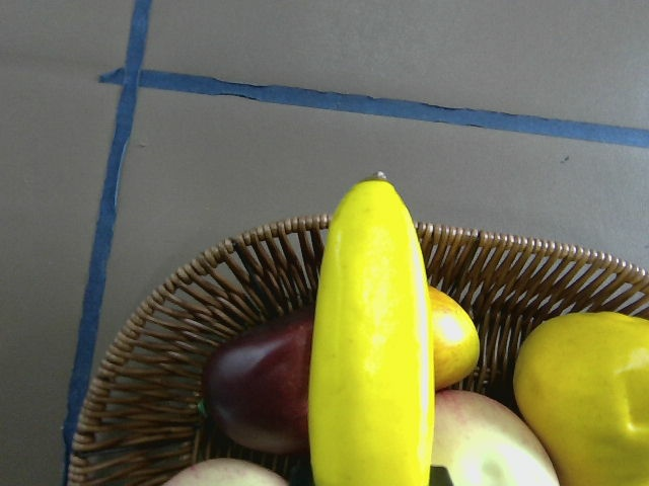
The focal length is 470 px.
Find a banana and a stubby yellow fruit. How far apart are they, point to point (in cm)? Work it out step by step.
Banana: at (370, 379), depth ≈ 11.9 cm
Stubby yellow fruit: at (456, 341), depth ≈ 19.7 cm
Gap across the image ≈ 4.4 cm
Depth gap = 19.7 − 11.9 = 7.8 cm
Total distance = √(gap across the image² + depth gap²) = √(4.4² + 7.8²) = 9.0 cm
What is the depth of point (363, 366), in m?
0.120
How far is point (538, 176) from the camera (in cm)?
25.8
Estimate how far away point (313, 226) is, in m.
0.207
